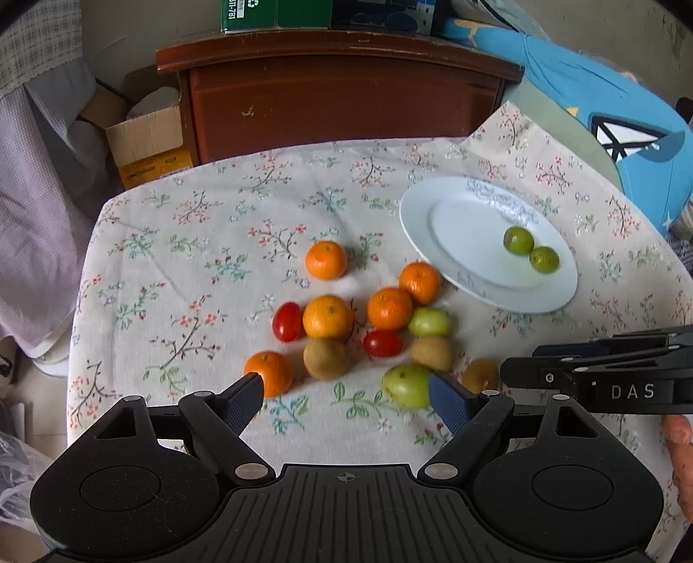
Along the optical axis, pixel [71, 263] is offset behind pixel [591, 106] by 3.9 in.
